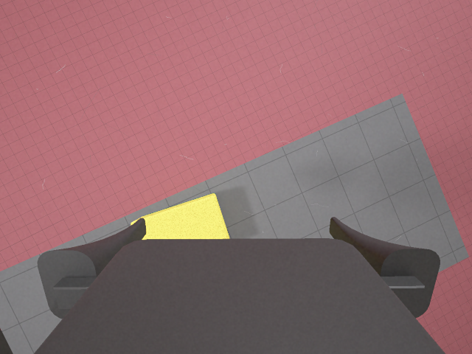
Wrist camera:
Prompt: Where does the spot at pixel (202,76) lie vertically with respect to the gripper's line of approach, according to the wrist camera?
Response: Up: 0.101 m.

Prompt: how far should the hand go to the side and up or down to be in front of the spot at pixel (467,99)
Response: Right: 0.297 m and up: 0.075 m.

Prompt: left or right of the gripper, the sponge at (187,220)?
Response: Left.

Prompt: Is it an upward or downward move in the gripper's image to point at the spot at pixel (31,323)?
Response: Down.

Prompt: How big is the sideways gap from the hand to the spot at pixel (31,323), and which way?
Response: Left: 0.229 m.

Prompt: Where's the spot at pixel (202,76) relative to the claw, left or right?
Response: Left.

